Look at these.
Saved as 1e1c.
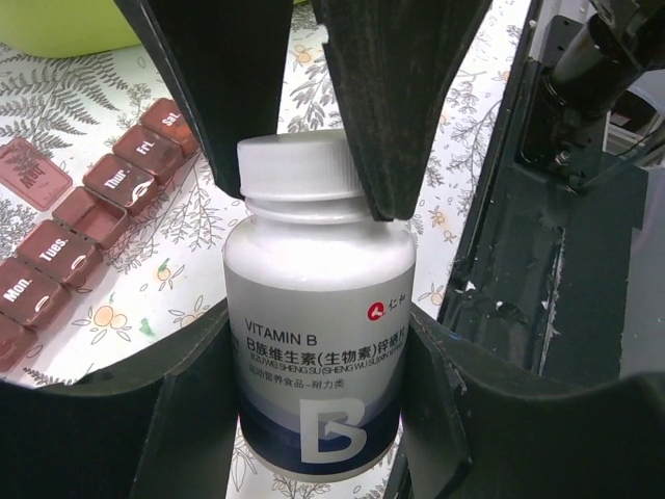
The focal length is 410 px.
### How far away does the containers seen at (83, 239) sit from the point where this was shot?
24.5 cm.

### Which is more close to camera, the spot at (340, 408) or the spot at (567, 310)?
The spot at (340, 408).

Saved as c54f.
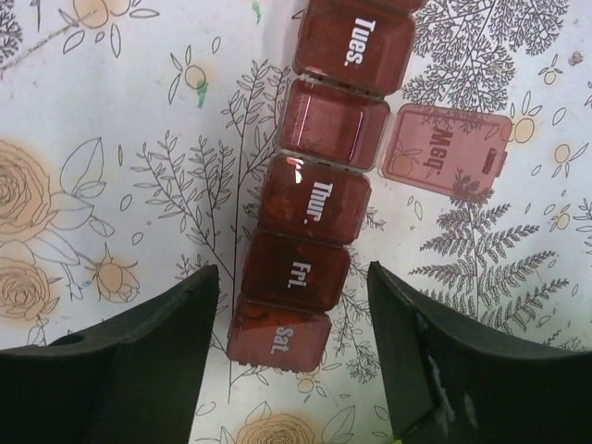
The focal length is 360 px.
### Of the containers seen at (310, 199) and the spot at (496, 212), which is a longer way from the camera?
The spot at (496, 212).

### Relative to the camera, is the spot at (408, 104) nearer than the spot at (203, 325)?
No.

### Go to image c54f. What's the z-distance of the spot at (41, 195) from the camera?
14.2 cm.

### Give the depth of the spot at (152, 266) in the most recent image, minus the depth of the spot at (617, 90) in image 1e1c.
-17.8 cm.

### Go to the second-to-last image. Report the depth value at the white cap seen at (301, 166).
8.5 cm.

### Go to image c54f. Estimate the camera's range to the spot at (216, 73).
14.1 cm.

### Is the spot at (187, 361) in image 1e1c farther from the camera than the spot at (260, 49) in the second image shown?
No.

